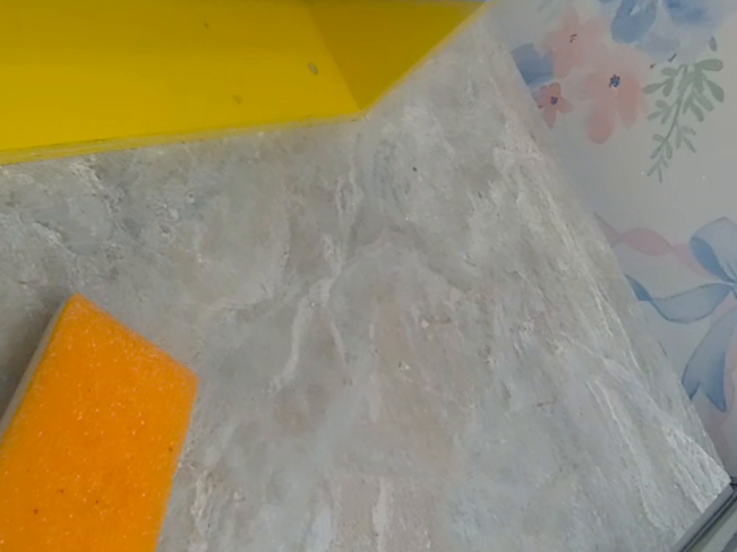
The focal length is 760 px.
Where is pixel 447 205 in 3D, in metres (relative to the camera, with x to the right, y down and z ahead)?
(0.058, -0.054, 0.600)

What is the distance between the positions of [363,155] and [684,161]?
41.2cm

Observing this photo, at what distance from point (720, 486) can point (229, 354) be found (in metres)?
0.519

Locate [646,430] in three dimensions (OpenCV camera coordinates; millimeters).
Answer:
(227, 116, 672)

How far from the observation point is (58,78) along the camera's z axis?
14.41 inches

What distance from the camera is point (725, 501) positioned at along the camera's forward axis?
2.357 feet

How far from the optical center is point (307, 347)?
17.05 inches

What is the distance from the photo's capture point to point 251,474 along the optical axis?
374 millimetres

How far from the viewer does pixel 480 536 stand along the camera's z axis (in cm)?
47.1

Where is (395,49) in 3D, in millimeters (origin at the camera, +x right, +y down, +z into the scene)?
(16, -148, 520)

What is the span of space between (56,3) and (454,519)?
35.1cm

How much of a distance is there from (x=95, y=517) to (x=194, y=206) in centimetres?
18.1

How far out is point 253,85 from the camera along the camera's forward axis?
1.549ft

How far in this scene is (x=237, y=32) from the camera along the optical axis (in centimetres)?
48.1

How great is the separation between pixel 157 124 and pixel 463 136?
0.329 m

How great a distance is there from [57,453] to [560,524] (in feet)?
1.179

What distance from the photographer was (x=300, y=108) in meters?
0.500

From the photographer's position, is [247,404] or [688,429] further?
[688,429]

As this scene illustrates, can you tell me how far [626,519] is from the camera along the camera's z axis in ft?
1.945
